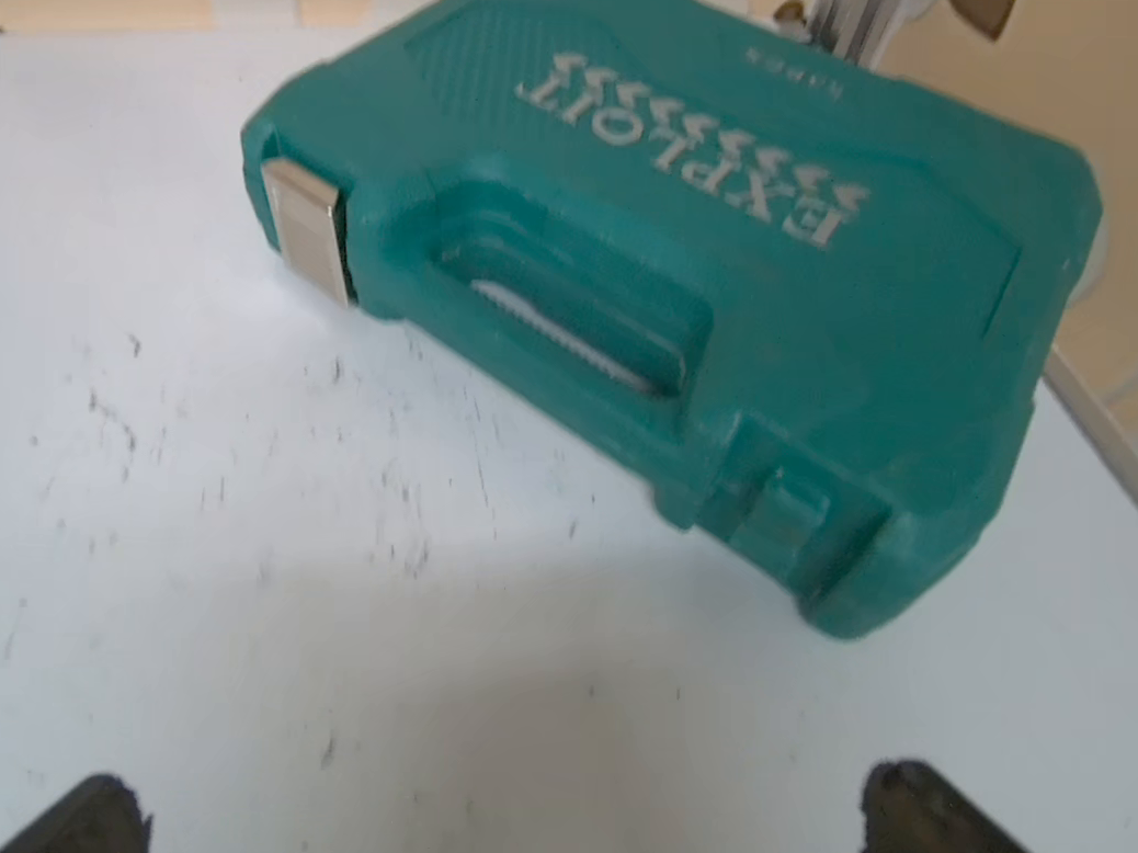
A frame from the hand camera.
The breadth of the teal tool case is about 9.3 in.
